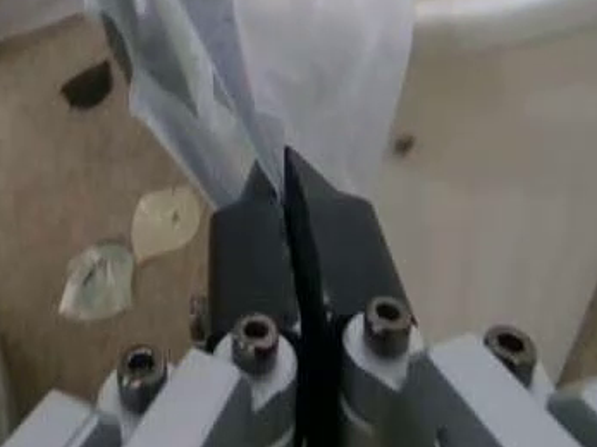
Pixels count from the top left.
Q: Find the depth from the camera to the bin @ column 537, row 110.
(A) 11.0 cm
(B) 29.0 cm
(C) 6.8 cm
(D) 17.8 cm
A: (D) 17.8 cm
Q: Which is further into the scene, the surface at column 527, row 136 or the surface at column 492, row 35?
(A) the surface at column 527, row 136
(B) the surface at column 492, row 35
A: (A) the surface at column 527, row 136
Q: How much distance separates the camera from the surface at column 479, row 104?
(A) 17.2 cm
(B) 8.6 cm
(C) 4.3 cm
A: (A) 17.2 cm
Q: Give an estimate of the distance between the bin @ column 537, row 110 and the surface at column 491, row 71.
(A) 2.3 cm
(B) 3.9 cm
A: (A) 2.3 cm
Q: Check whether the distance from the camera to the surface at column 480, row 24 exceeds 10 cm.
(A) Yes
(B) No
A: (A) Yes
